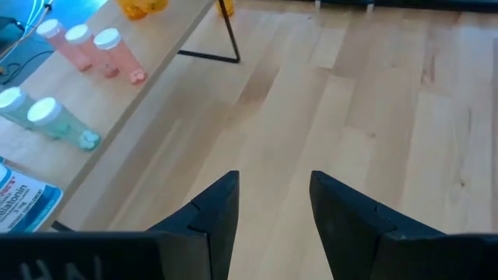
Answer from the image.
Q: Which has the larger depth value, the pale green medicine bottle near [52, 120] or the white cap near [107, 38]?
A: white cap
